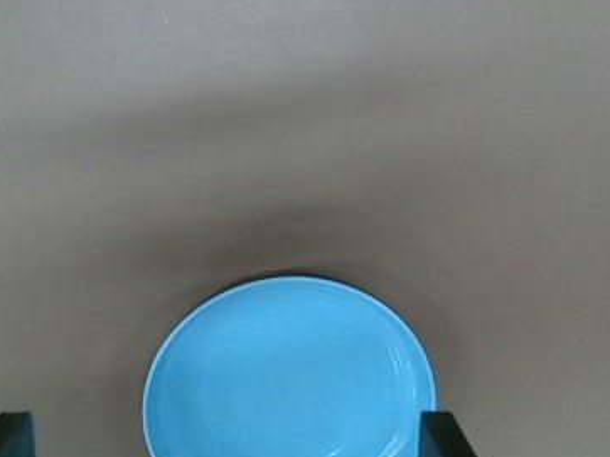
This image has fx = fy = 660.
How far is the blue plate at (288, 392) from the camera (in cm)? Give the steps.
True size: about 19.6 cm
Edge pixels: (144, 407), (433, 407)
Apparent size = 433 - 144 = 289 px
Depth = focal length * true size / apparent size = 660 * 19.6 / 289 = 44.8 cm
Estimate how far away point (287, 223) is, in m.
0.436
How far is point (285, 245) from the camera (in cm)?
43.9
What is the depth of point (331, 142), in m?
0.425
